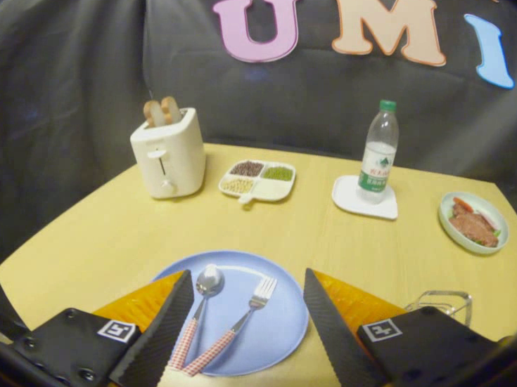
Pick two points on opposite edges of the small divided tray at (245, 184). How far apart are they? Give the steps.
Real span ≈ 16.7 cm
Edge pixels: (219, 181), (293, 181)
Span in the image = 293 - 219 = 74 px
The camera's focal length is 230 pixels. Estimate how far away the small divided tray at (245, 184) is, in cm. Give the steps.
Depth = focal length × real span / span in the image = 230 × 16.7 / 74 = 51.9 cm
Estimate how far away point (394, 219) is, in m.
0.387
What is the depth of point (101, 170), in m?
0.783
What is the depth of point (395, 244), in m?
0.332
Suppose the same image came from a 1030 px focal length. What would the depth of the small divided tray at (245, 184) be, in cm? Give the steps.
Depth = focal length × real span / span in the image = 1030 × 16.7 / 74 = 232.4 cm
